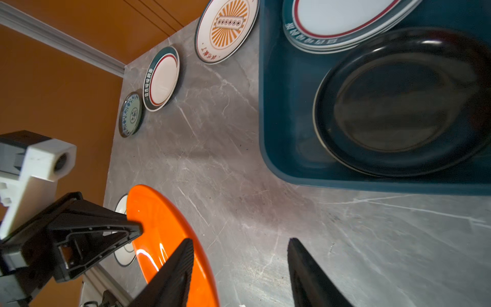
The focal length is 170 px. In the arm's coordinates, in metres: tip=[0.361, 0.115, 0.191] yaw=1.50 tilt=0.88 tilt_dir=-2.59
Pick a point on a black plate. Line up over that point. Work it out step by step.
Black plate: pixel (403, 101)
Spot straight below the gripper: (312, 211)
Error right in the image ≈ 0.108 m
Error up in the image ≈ 0.117 m
Image right, in the arm's axes = (cos(yaw), sin(yaw)) = (cos(1.50), sin(1.50)) = (0.071, 0.997)
Image up, in the arm's axes = (-sin(yaw), cos(yaw)) = (-0.997, 0.071)
Move = error right * image right + error up * image up = 0.108 * (0.071, 0.997) + 0.117 * (-0.997, 0.071) = (-0.109, 0.116) m
New position = tip + move = (0.361, 0.115) + (-0.109, 0.116) = (0.252, 0.231) m
Length of the move = sqrt((-0.109)^2 + 0.116^2) = 0.159 m
Lined up already (within 0.02 m)? 0.159 >= 0.02, so no
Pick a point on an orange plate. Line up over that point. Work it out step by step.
Orange plate: pixel (149, 200)
Spot straight below the gripper: (312, 211)
Error right in the image ≈ -0.112 m
Error up in the image ≈ 0.019 m
Image right, in the arm's axes = (cos(yaw), sin(yaw)) = (cos(1.50), sin(1.50)) = (0.071, 0.997)
Image up, in the arm's axes = (-sin(yaw), cos(yaw)) = (-0.997, 0.071)
Move = error right * image right + error up * image up = -0.112 * (0.071, 0.997) + 0.019 * (-0.997, 0.071) = (-0.027, -0.110) m
New position = tip + move = (0.361, 0.115) + (-0.027, -0.110) = (0.334, 0.005) m
Length of the move = sqrt((-0.027)^2 + (-0.110)^2) = 0.113 m
Lined up already (within 0.02 m)? 0.113 >= 0.02, so no
